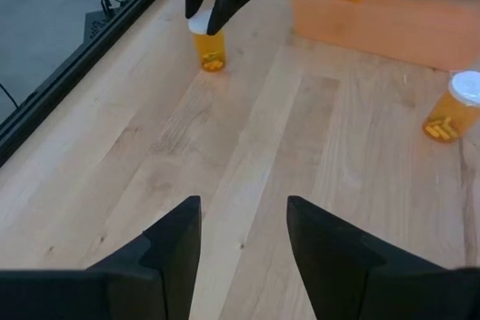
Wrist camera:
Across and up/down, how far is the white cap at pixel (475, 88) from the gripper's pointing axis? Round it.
9 inches to the right, then 1 inch up

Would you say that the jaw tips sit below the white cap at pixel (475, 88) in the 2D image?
yes

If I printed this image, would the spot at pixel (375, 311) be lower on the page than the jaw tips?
yes

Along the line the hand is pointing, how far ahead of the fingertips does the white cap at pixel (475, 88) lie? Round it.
8 inches

